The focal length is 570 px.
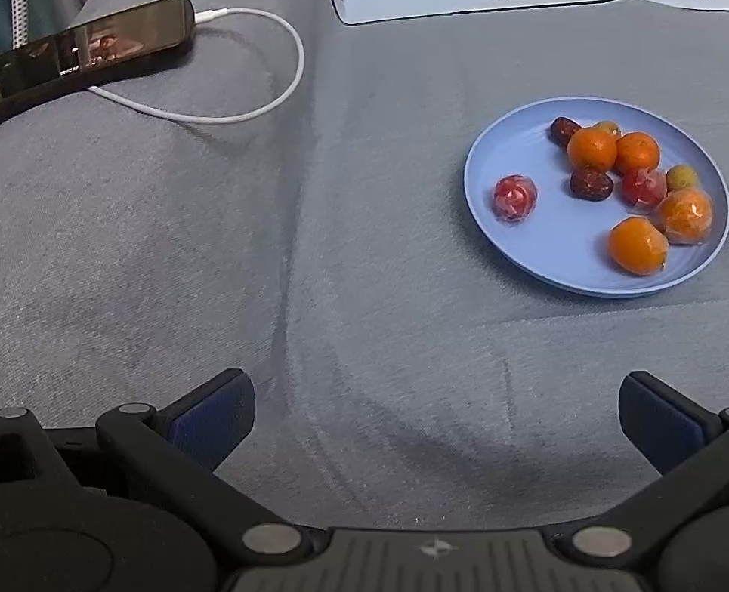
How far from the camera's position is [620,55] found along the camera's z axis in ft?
1.579

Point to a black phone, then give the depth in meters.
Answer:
[79, 57], 0.306 meters

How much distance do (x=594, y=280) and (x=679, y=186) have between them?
0.107 meters

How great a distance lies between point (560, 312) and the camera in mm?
344

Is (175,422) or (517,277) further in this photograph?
(517,277)

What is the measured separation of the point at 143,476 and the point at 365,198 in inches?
14.45

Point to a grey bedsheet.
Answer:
(155, 263)

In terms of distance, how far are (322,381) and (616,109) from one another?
0.318 m

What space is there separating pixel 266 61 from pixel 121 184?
15.3 cm

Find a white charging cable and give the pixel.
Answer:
(234, 118)

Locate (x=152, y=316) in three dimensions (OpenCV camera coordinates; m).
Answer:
(-0.105, 0.012, 0.264)

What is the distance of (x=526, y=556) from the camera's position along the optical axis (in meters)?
0.059

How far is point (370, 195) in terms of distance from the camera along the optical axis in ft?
1.418

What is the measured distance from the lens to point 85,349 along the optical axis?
9.18 inches

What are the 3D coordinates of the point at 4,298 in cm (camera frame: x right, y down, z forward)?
(-16.7, 0.5, 22.1)

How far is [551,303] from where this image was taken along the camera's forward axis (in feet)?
1.146

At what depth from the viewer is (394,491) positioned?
0.313 meters

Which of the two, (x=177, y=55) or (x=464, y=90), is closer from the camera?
(x=177, y=55)

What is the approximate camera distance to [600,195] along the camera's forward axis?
0.380 metres

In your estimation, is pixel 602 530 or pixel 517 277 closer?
pixel 602 530
